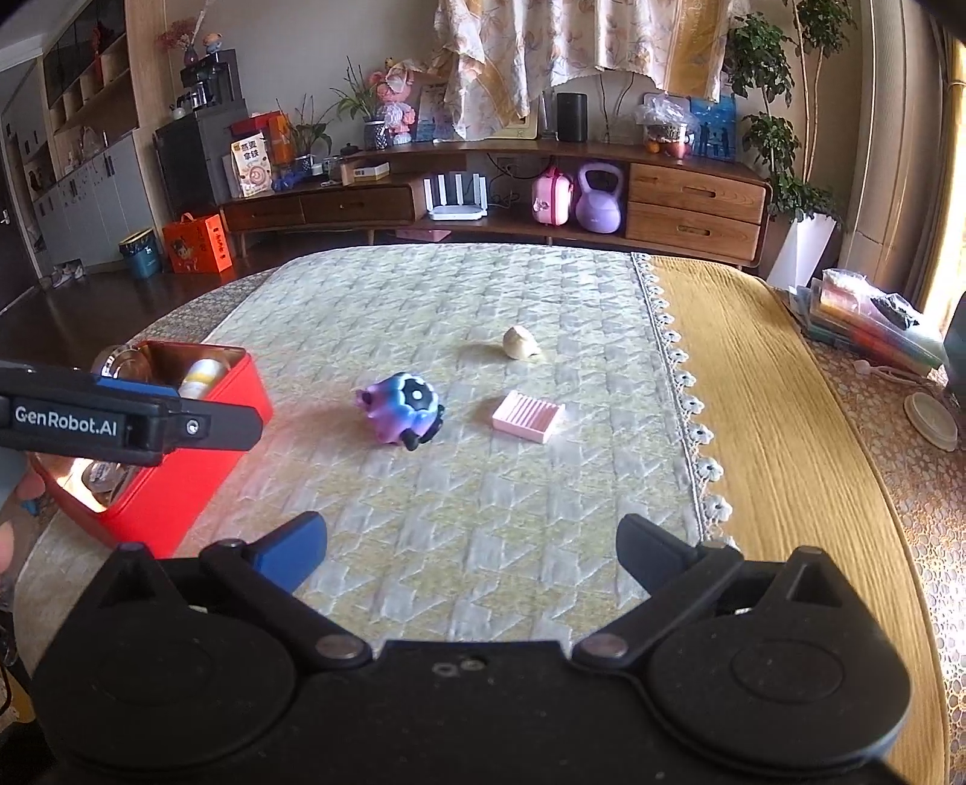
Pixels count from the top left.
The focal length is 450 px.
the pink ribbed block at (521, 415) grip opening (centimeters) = 4.4
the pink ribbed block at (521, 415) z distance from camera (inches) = 13.0
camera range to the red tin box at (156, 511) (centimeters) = 23.9
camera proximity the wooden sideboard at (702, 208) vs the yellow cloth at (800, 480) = yellow cloth
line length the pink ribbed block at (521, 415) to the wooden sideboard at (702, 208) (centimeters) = 143.7
